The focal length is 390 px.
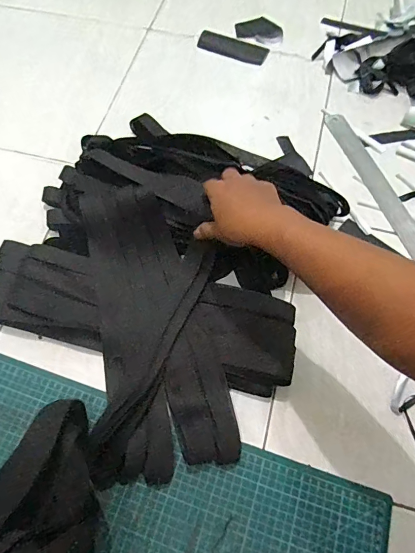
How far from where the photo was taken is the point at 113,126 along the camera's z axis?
72.7 cm

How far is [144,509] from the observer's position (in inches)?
17.62

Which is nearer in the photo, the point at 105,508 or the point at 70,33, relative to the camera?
the point at 105,508

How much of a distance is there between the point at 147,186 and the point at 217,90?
33.8cm

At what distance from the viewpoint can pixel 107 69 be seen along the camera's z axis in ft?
2.64

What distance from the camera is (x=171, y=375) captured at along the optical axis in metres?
0.52

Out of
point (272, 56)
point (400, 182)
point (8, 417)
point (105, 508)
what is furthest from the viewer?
point (272, 56)

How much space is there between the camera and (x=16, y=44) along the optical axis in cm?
82.1

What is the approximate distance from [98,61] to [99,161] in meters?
0.35

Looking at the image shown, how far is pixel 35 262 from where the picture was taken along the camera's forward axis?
57.0cm

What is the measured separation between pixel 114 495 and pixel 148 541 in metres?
0.07

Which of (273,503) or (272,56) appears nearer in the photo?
(273,503)

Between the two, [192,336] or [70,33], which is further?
[70,33]

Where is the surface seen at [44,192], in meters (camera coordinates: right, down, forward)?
(-0.268, -0.136, 0.641)

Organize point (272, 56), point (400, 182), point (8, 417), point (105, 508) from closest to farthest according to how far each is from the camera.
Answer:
point (105, 508) < point (8, 417) < point (400, 182) < point (272, 56)

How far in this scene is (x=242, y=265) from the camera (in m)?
0.60

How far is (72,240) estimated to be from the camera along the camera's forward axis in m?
0.58

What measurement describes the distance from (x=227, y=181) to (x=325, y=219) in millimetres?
177

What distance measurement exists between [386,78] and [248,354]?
25.00 inches

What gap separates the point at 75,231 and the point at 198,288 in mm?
205

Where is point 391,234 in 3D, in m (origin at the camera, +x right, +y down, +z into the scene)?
(0.289, -0.064, 0.648)

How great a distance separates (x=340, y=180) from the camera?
702 millimetres

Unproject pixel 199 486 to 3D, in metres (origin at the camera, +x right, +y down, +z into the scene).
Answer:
(-0.011, 0.259, 0.465)
